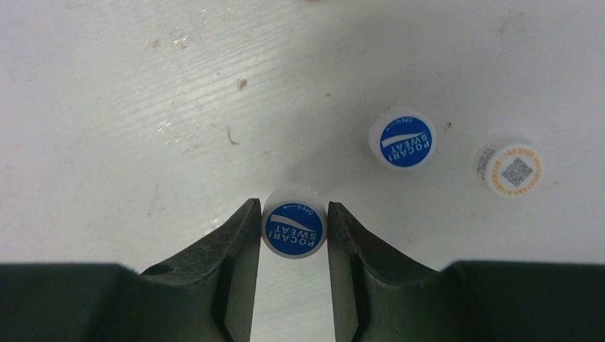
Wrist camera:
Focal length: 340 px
| the spot at (x=236, y=65) distance from viewpoint | 16.3 centimeters |
| dist the spot at (x=509, y=195) to the spot at (x=188, y=80) | 17.2 centimeters |
| which farther the spot at (x=509, y=195) vs the spot at (x=268, y=220) | the spot at (x=509, y=195) |
| depth to the spot at (x=59, y=238) | 19.3 centimeters |
| the spot at (x=125, y=110) to the spot at (x=472, y=198) dist | 18.9 centimeters |
| camera-to-spot at (x=472, y=198) distance | 18.2 centimeters |
